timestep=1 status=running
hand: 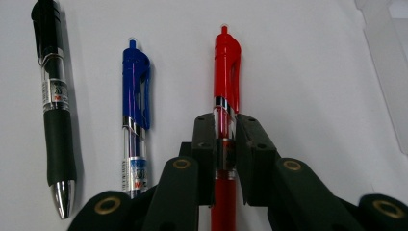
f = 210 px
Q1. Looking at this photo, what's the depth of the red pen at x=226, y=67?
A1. About 10.0cm

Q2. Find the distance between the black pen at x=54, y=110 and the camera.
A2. About 11.0cm

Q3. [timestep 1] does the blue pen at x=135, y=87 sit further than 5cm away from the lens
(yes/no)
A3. Yes

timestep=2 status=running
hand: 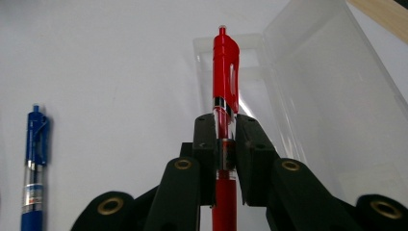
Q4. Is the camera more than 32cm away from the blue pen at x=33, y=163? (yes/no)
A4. No

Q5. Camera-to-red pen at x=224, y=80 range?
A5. About 10.2cm

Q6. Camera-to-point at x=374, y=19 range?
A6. About 25.2cm

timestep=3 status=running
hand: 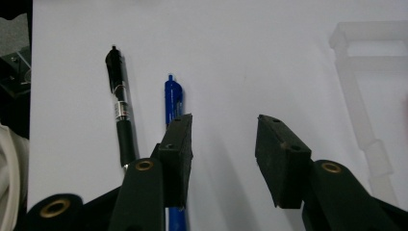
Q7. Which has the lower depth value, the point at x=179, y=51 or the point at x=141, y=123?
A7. The point at x=141, y=123

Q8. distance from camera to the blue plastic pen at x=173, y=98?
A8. About 17.9cm

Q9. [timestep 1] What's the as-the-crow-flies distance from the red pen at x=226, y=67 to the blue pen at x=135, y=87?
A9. About 5.2cm

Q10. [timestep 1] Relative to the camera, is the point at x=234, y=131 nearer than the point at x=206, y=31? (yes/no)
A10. Yes

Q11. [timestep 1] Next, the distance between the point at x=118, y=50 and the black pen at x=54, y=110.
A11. About 5.4cm

